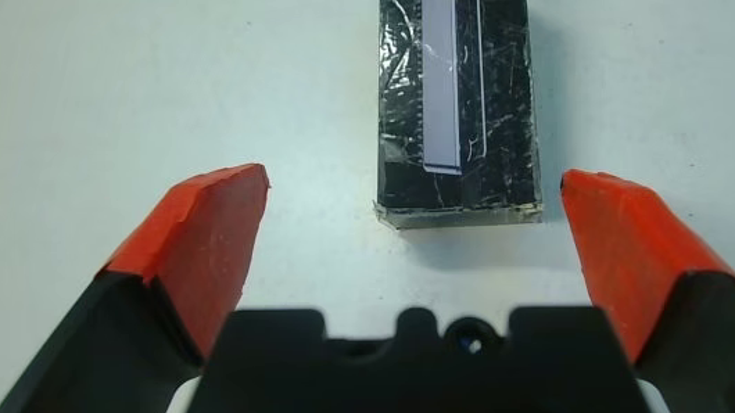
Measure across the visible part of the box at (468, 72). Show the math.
Actual size ≈ 5.3 cm
Edge pixels: (380, 80), (530, 68)
Size in the image = √((530 - 380)² + (80 - 68)²) = 150 px
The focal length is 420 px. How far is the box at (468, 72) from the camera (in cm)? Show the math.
Depth = focal length · actual size / size in the image = 420 · 5.3 / 150 = 14.8 cm
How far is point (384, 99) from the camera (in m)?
0.150
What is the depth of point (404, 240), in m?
0.165
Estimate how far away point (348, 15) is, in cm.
21.9
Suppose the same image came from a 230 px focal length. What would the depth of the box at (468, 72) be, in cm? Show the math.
Depth = focal length · actual size / size in the image = 230 · 5.3 / 150 = 8.1 cm
